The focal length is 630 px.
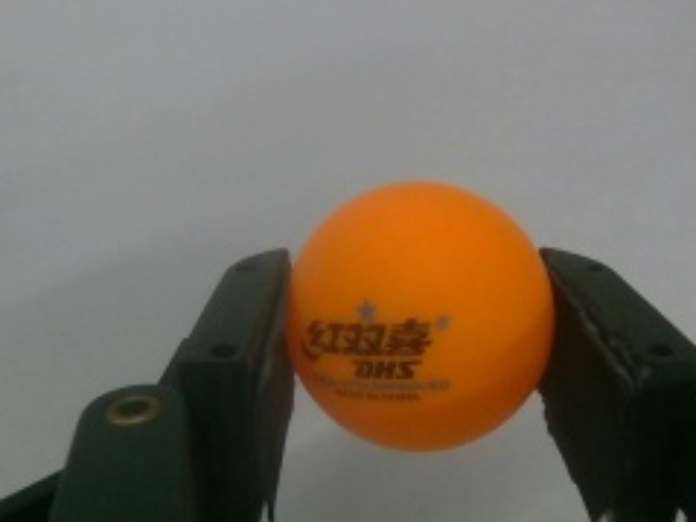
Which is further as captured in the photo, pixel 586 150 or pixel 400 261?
pixel 586 150

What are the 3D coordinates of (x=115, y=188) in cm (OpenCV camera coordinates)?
(-6.9, -2.2, 18.9)

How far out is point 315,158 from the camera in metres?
0.205

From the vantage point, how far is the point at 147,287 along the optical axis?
175 mm

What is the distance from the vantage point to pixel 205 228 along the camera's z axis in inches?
7.35

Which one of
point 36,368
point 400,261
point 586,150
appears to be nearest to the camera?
point 400,261

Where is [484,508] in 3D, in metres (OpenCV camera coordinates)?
(0.035, 0.063, 0.159)

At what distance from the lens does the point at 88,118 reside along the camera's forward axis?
0.655 ft

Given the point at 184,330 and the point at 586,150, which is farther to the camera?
the point at 586,150

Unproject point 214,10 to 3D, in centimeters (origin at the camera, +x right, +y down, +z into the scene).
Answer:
(-4.9, -9.1, 23.0)

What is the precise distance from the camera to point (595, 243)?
0.670 ft

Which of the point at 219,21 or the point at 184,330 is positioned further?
the point at 219,21

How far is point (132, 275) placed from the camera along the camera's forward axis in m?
0.176

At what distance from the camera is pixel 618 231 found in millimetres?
208

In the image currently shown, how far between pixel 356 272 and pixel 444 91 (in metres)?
0.171

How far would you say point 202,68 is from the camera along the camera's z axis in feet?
0.709

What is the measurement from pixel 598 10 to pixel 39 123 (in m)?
0.220

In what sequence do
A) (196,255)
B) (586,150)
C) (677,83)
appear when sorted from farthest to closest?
(677,83)
(586,150)
(196,255)

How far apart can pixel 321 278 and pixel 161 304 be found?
110 mm

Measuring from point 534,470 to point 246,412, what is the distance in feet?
0.388

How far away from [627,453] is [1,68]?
21.4 centimetres

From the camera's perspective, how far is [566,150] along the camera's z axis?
223 millimetres

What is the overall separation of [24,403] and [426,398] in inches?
4.91
